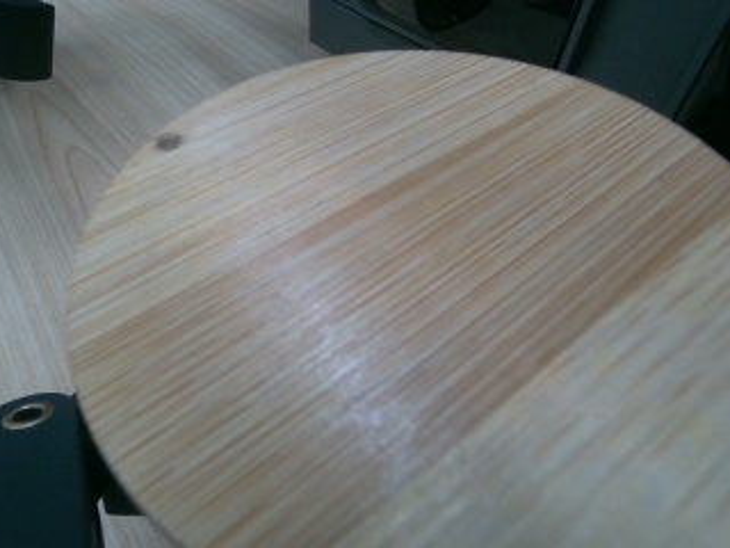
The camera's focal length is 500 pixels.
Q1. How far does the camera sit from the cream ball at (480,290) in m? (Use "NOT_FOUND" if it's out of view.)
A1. NOT_FOUND

Q2. At which pixel can you see the lid, and how far away, in m? (Use "NOT_FOUND" if it's out of view.)
A2. (448,309), 0.049 meters

